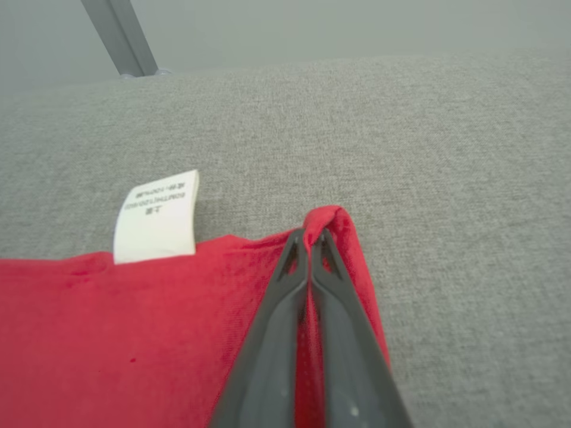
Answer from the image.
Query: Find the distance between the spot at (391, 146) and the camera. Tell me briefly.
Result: Approximately 5.5 inches.
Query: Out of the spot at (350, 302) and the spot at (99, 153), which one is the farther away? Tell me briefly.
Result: Probably the spot at (99, 153).
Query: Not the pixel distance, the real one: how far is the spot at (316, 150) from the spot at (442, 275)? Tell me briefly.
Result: They're about 3.1 inches apart.
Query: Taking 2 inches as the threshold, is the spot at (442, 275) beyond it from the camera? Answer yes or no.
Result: Yes
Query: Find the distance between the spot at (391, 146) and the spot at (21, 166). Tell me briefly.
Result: I'd say 7.5 inches.
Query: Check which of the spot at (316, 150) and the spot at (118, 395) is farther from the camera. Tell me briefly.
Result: It would be the spot at (316, 150).
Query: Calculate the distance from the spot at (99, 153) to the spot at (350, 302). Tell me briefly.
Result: Looks like 5.9 inches.
